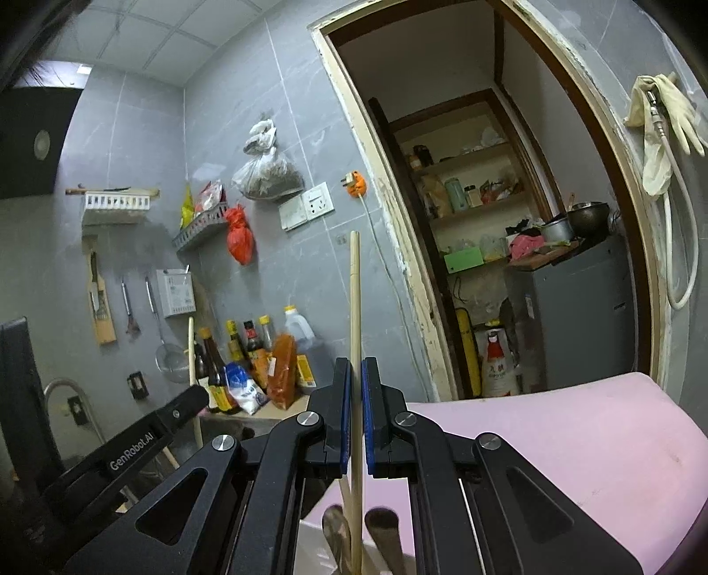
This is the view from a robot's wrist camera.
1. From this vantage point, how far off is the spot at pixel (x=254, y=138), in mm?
670
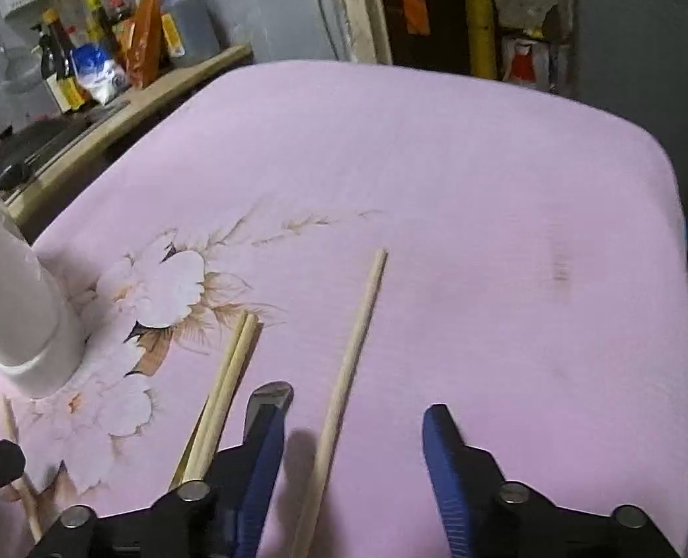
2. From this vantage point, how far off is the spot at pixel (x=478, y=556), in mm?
60
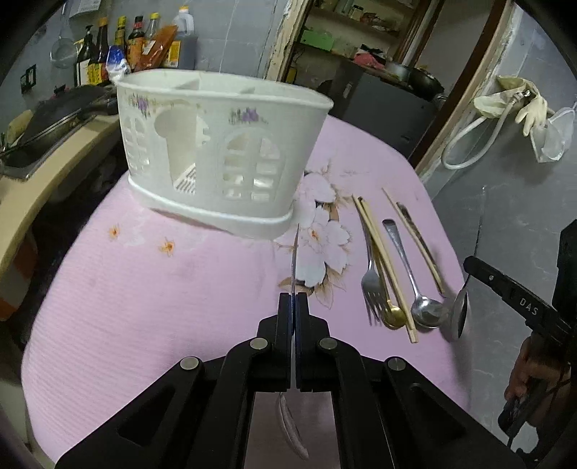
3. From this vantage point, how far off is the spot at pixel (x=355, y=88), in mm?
852
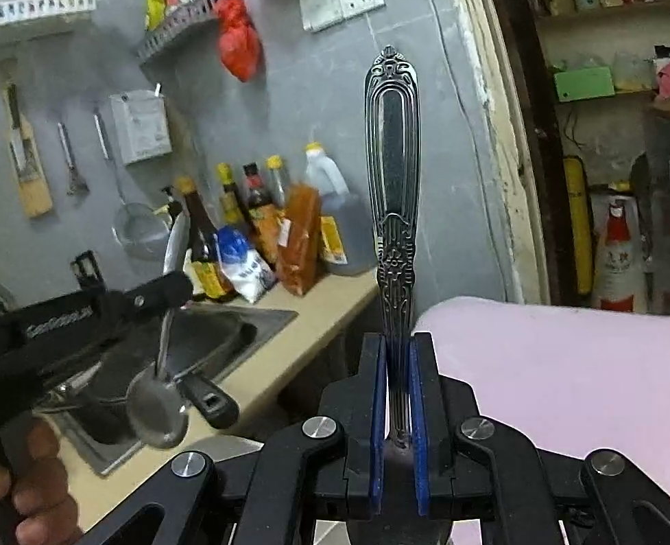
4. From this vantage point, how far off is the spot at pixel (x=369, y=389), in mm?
95
